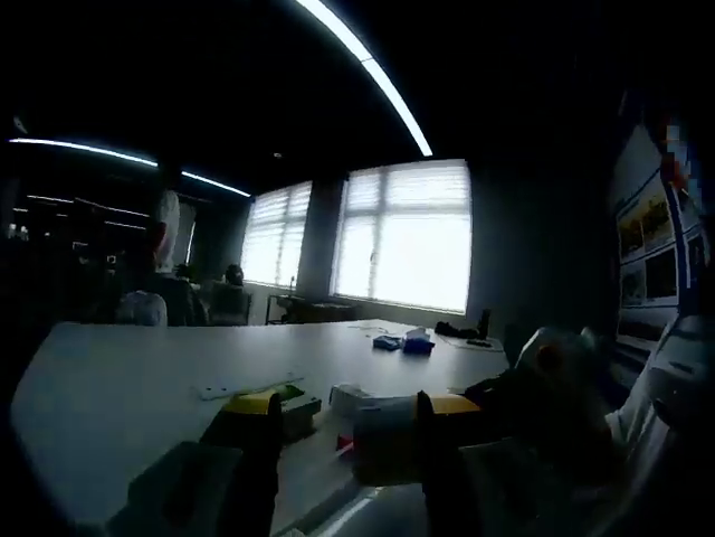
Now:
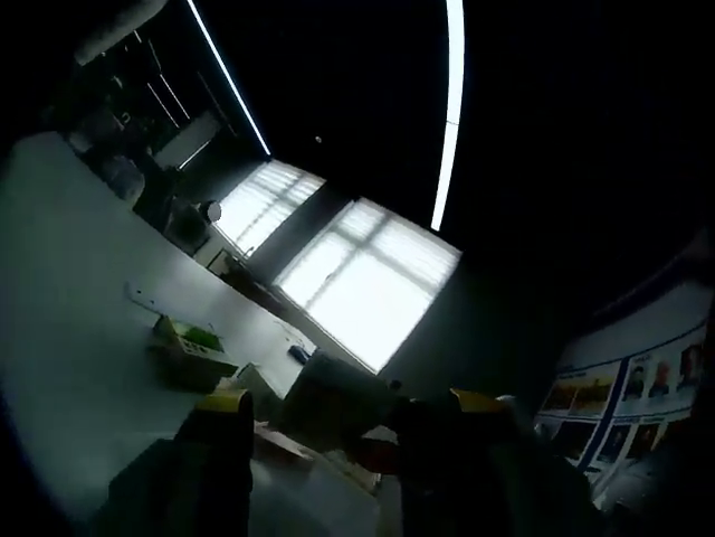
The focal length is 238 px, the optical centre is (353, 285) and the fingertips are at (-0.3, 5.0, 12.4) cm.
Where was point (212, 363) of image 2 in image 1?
[297, 410]
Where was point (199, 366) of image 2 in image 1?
[288, 418]
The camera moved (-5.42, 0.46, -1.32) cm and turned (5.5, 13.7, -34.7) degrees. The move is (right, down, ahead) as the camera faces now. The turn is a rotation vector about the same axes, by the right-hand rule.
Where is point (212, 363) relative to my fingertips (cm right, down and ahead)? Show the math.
In image 1: (297, 410)
Lens distortion: too large to triangulate
Depth ≈ 27.9 cm
Right of the camera ≈ -19.8 cm
Down from the camera ≈ 10.9 cm
Offset = (right, down, depth) − fingertips = (-19.8, 10.9, 27.9) − (-0.3, 5.0, 12.4) = (-19.5, 5.9, 15.5) cm
Would the fingertips close on that exact spot? no
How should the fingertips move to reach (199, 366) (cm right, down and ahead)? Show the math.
In image 1: (288, 418)
Lens distortion: too large to triangulate
Depth ≈ 25.9 cm
Right of the camera ≈ -20.9 cm
Down from the camera ≈ 11.0 cm
Offset = (right, down, depth) − fingertips = (-20.9, 11.0, 25.9) − (-0.3, 5.0, 12.4) = (-20.6, 6.0, 13.5) cm
Would the fingertips close on that exact spot? no
